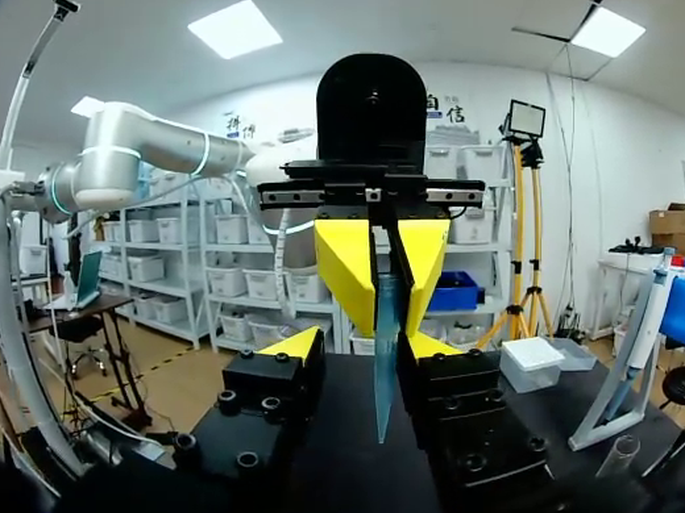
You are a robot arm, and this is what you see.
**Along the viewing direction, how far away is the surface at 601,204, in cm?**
The camera is 176.9 centimeters from the surface at 601,204.

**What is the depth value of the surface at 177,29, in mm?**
About 1337 millimeters.

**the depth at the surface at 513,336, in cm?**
The camera is 154.7 centimeters from the surface at 513,336.

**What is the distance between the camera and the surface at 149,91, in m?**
About 2.194 meters.

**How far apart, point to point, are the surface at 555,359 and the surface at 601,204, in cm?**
Looks like 257.3 centimeters.

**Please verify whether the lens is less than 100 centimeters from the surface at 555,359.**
Yes

